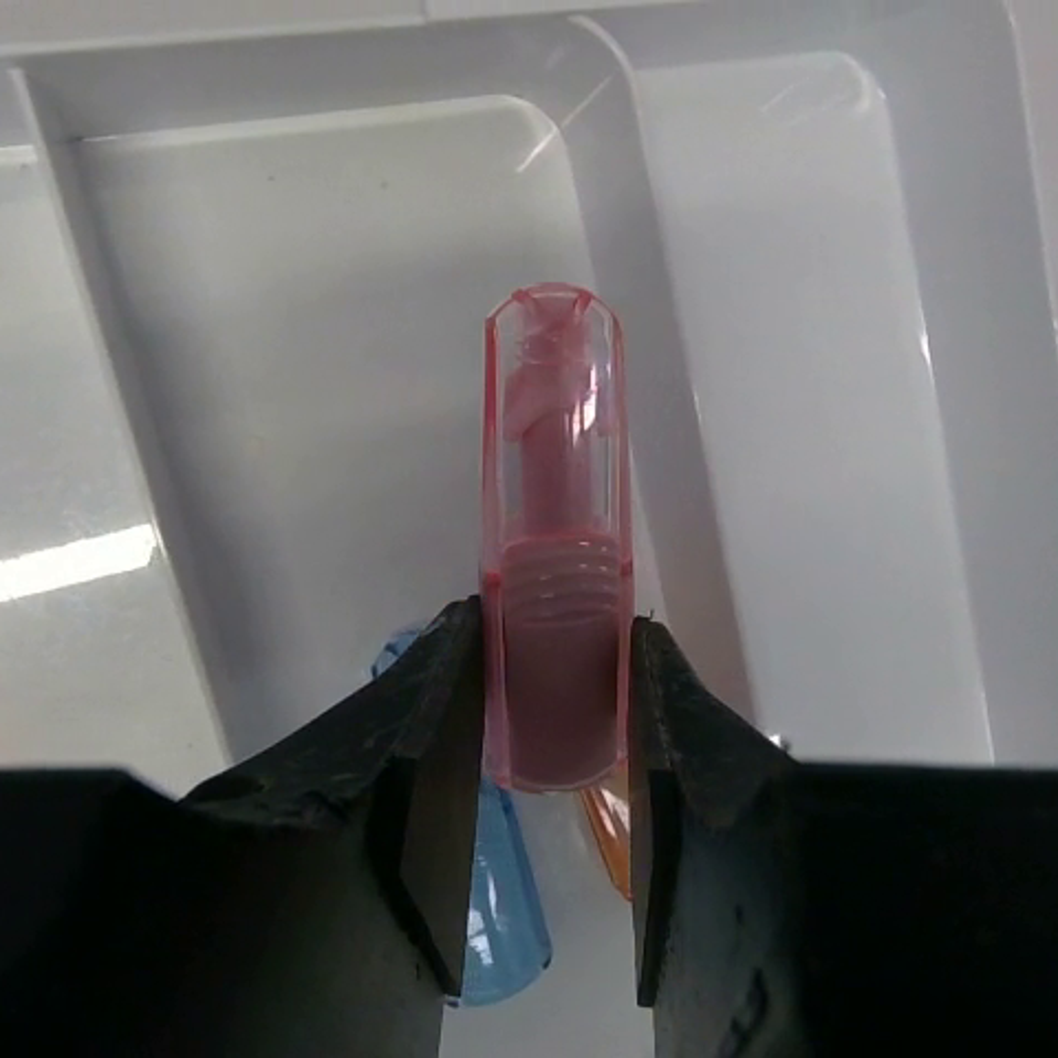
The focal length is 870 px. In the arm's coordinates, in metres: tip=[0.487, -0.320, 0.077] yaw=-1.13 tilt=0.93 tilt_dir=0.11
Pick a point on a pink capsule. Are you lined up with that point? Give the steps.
Pink capsule: at (554, 596)
Where the gripper would land, going straight down: (557, 633)
Offset right in the image: about -0.007 m
Offset up in the image: about 0.009 m
Image right, in the arm's axes = (cos(yaw), sin(yaw)) = (cos(-1.13), sin(-1.13)) = (0.427, -0.904)
Image up, in the arm's axes = (-sin(yaw), cos(yaw)) = (0.904, 0.427)
Move = offset right * image right + offset up * image up = -0.007 * (0.427, -0.904) + 0.009 * (0.904, 0.427) = (0.005, 0.010) m
Goal = tip + move = (0.487, -0.320) + (0.005, 0.010) = (0.492, -0.310) m
Length of the move = sqrt(0.005^2 + 0.010^2) = 0.011 m
Lined up (within 0.02 m)? 0.011 < 0.02, so yes
